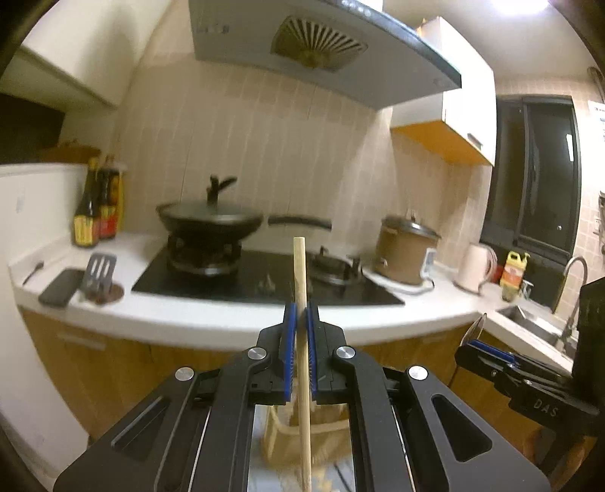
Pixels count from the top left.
Q1. Which one is more distant from the lens: the spot at pixel column 387, row 282 or the spot at pixel column 225, row 290?
A1. The spot at pixel column 387, row 282.

Q2. Now find how far the spot at pixel column 225, row 290 is from the spot at pixel column 245, row 267. Measure in cm.
A2. Roughly 18.2 centimetres.

Q3. How far does the spot at pixel column 245, row 267 lie from the point of view of this shot? Measure in cm.
A3. Roughly 68.3 centimetres.

